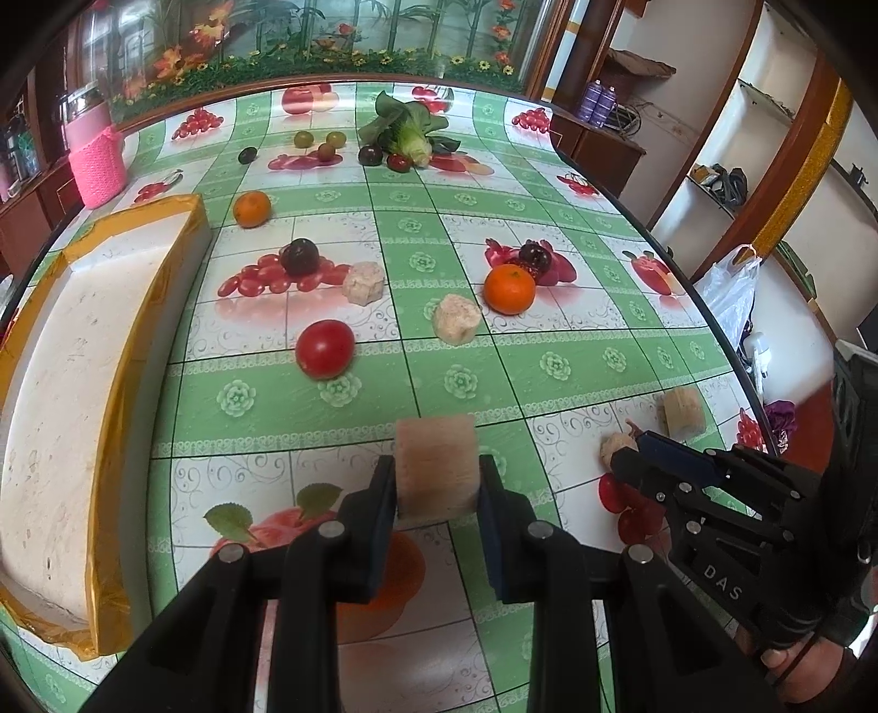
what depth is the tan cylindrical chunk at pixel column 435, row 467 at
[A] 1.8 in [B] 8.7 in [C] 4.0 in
[C]

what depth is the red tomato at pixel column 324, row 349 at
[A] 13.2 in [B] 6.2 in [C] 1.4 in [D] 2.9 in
[B]

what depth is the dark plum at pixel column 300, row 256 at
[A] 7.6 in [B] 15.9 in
[A]

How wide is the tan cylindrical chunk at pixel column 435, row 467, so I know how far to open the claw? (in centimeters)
2.6 cm

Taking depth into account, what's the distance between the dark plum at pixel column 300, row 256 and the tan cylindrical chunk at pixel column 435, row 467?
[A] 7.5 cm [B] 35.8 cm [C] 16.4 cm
[C]

